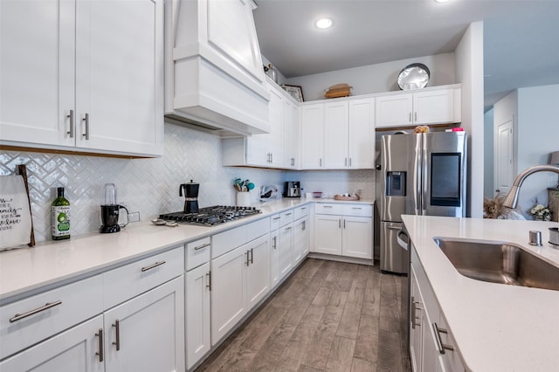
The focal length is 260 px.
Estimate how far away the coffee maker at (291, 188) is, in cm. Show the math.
Endpoints: (283, 189), (301, 189)
Actual size ≈ 30.2 cm
Size in pixels = 301 - 283 = 18 px
Distance from the camera = focal length * actual size / size in pixels = 260 * 30.2 / 18 = 436.2 cm
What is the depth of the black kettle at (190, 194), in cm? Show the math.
Endpoints: (191, 179), (189, 213)
Actual size ≈ 27.4 cm
Size in pixels = sqrt((191 - 189)^2 + (213 - 179)^2) = 34 px
Distance from the camera = focal length * actual size / size in pixels = 260 * 27.4 / 34 = 209.5 cm
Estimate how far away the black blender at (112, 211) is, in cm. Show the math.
Endpoints: (113, 183), (112, 233)
Actual size ≈ 30.0 cm
Size in pixels = sqrt((113 - 112)^2 + (233 - 183)^2) = 50 px
Distance from the camera = focal length * actual size / size in pixels = 260 * 30.0 / 50 = 156.0 cm
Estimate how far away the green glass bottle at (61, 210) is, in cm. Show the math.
Endpoints: (60, 186), (60, 240)
Actual size ≈ 28.7 cm
Size in pixels = 240 - 186 = 54 px
Distance from the camera = focal length * actual size / size in pixels = 260 * 28.7 / 54 = 138.2 cm
